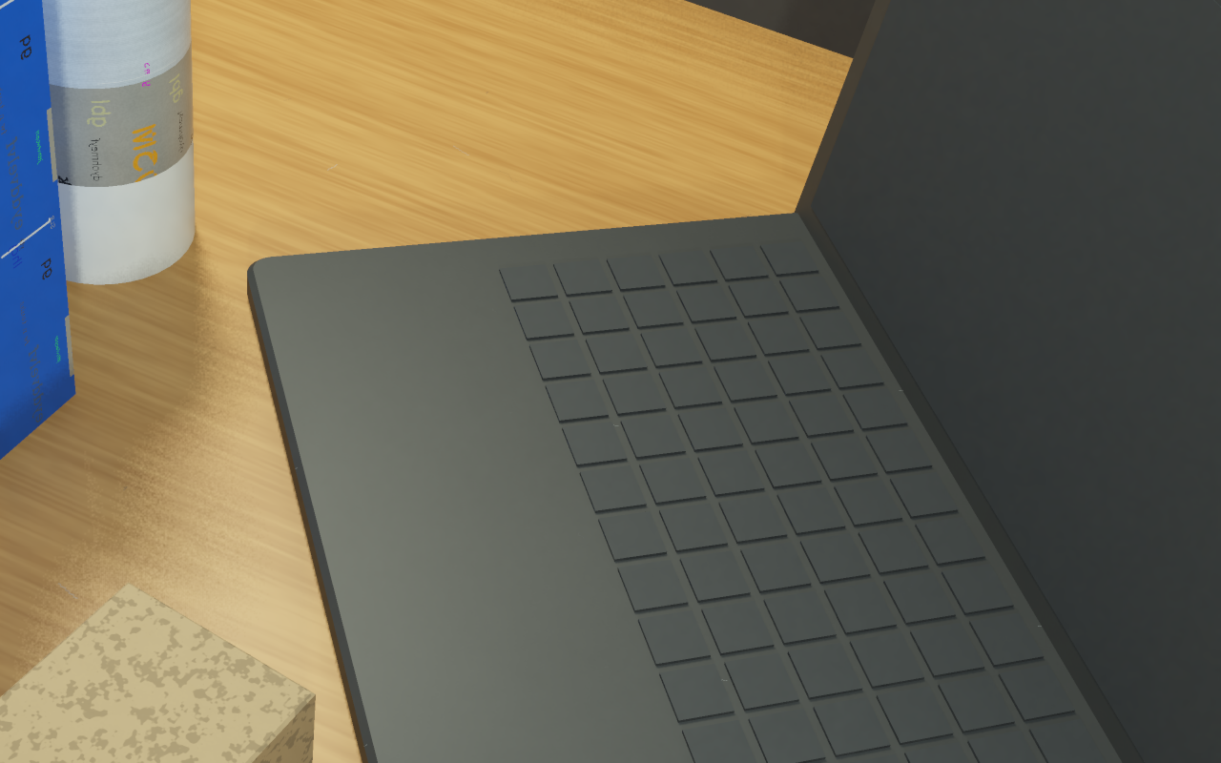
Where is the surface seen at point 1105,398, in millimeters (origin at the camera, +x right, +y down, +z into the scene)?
(134, 5, 487)

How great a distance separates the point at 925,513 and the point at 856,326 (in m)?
0.09

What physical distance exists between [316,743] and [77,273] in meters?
0.20

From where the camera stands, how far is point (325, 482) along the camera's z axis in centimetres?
51.9

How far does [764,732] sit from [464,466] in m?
0.12

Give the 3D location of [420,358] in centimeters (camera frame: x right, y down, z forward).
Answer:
(-6.0, -0.7, 56.3)

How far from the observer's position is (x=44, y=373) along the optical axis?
1.724 ft

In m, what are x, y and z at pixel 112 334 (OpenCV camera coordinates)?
(-0.158, -0.015, 0.569)

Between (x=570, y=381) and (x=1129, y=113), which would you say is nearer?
(x=1129, y=113)

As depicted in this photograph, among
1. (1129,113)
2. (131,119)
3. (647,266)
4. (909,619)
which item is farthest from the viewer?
(647,266)

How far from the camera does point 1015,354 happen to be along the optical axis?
1.722 feet

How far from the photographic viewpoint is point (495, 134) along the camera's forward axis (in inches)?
26.64

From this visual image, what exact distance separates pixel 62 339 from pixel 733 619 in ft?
0.70

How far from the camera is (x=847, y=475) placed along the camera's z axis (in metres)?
0.55

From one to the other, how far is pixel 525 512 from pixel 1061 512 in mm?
153

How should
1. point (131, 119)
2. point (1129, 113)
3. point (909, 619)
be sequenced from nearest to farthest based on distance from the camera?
point (1129, 113) < point (909, 619) < point (131, 119)

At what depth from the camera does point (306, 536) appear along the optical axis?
516mm

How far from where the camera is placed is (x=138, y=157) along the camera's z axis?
0.56m

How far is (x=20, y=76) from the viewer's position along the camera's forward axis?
0.46 m

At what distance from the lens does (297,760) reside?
406mm

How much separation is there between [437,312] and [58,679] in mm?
218

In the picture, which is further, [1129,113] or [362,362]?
[362,362]

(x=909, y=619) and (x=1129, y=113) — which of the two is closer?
(x=1129, y=113)
